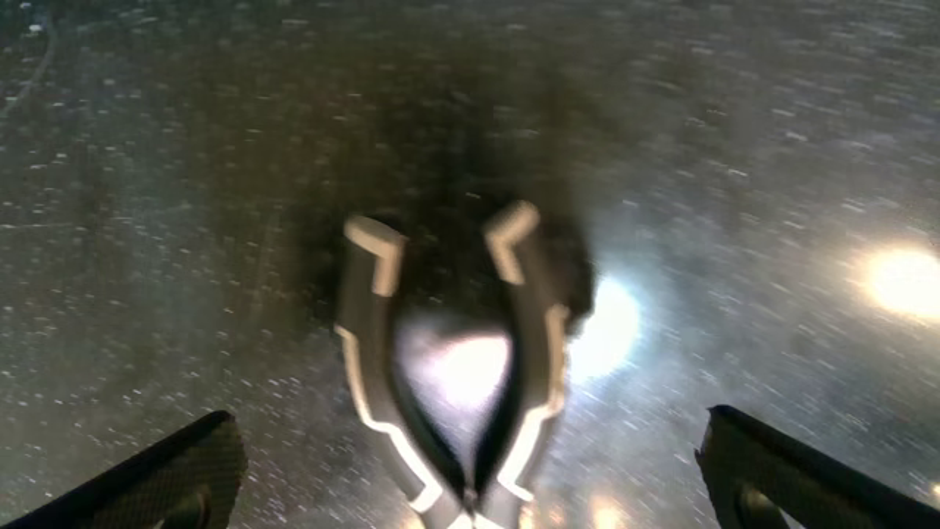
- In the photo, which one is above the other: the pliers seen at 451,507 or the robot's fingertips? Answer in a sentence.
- The robot's fingertips appear above the pliers seen at 451,507 in the photo.
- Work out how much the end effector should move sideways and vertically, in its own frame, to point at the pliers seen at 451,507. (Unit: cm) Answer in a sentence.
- The in-plane displacement from the gripper axis to the pliers seen at 451,507 amounts to 0.3cm left and 3.6cm down.
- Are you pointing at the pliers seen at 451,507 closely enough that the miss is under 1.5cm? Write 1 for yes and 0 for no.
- 0
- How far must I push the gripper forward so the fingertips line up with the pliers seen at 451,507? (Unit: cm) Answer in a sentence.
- The forward distance from the fingertips along the approach axis to the pliers seen at 451,507 is 1.2cm.
